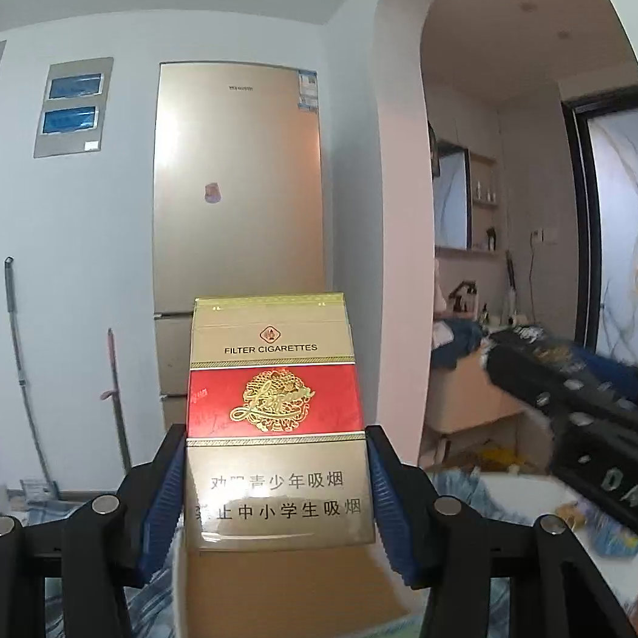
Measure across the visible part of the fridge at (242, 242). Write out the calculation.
Actual span ~ 51.3 cm
Edge pixels: (153, 245), (322, 241)
Span in the image = sqrt((322 - 153)**2 + (245 - 241)**2) = 169 px
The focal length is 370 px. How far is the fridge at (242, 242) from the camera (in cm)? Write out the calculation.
Depth = focal length * actual span / span in the image = 370 * 51.3 / 169 = 112.3 cm
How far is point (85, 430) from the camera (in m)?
1.525
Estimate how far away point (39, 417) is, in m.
1.458
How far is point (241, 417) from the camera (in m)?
0.112
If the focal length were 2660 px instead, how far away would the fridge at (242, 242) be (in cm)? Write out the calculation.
Depth = focal length * actual span / span in the image = 2660 * 51.3 / 169 = 807.4 cm
